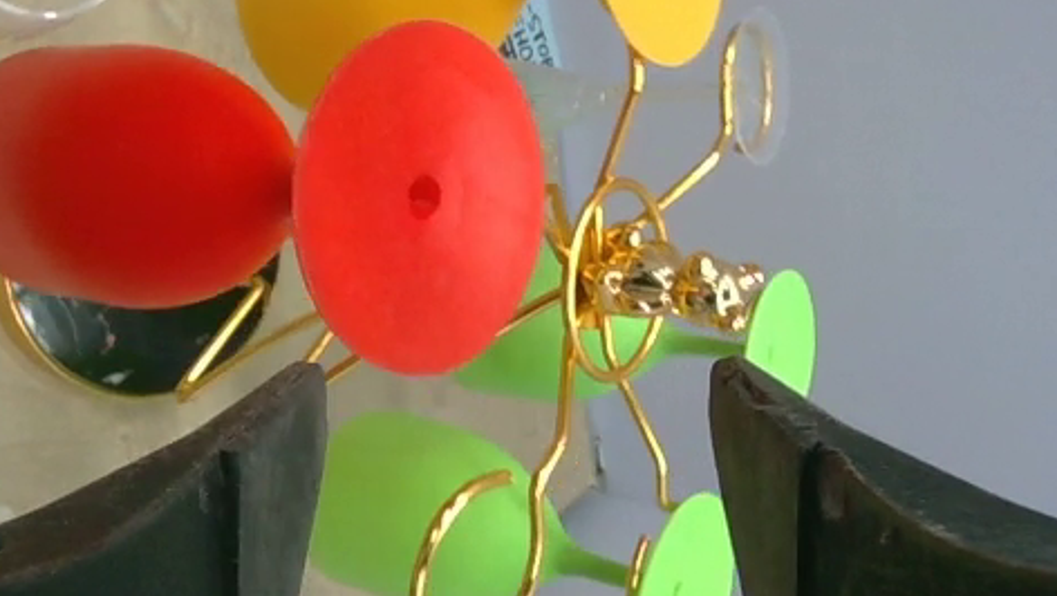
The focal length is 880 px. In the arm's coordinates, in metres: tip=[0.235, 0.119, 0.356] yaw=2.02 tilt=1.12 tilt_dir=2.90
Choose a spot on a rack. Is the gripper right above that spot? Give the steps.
Rack: pixel (630, 276)
Going straight down, the gripper lands at: (353, 342)
Error right in the picture ≈ 0.127 m
Error up in the picture ≈ -0.001 m
Picture right, in the arm's axes = (cos(yaw), sin(yaw)) = (cos(2.02), sin(2.02)) = (-0.434, 0.901)
Picture up, in the arm's axes = (-sin(yaw), cos(yaw)) = (-0.901, -0.434)
Move = error right × picture right + error up × picture up = 0.127 × (-0.434, 0.901) + (-0.001) × (-0.901, -0.434) = (-0.054, 0.115) m
Goal = tip + move = (0.235, 0.119) + (-0.054, 0.115) = (0.181, 0.234) m
Distance to move = √((-0.054)² + 0.115²) = 0.127 m
Lined up (within 0.02 m)? 0.127 ≥ 0.02, so no
